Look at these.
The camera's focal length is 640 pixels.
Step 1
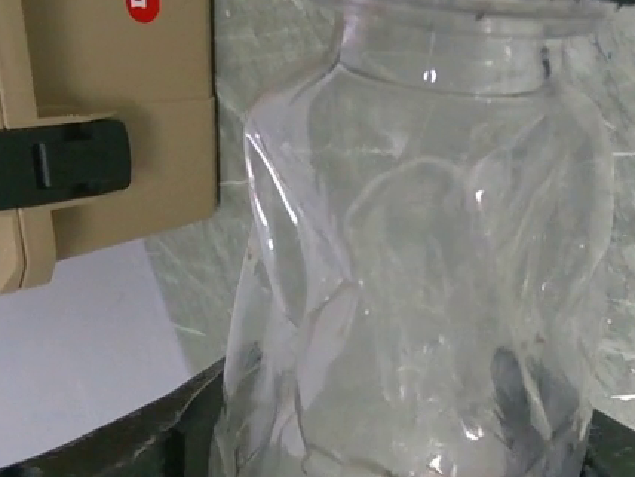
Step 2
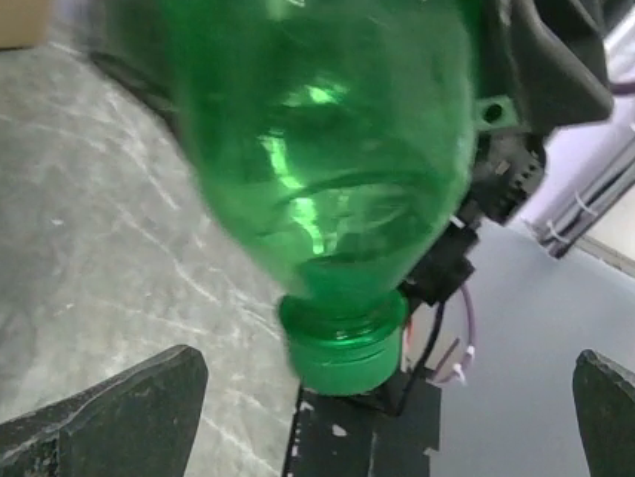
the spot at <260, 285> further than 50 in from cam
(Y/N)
N
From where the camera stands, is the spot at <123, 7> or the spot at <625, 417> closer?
The spot at <625, 417> is nearer the lens.
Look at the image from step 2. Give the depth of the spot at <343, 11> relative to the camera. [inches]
4.3 in from the camera.
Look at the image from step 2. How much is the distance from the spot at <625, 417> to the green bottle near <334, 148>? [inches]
approx 2.8 in
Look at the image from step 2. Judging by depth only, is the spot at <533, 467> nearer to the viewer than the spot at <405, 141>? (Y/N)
N
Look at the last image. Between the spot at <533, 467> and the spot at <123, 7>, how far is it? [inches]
Approximately 20.8 in.
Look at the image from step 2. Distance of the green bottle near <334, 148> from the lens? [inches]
The camera is 4.7 in from the green bottle near <334, 148>.
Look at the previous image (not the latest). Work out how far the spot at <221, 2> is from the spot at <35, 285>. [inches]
9.9 in or so.
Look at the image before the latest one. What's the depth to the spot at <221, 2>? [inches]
Estimated at 20.7 in.
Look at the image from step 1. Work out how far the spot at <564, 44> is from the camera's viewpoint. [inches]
Depth: 12.3 in.
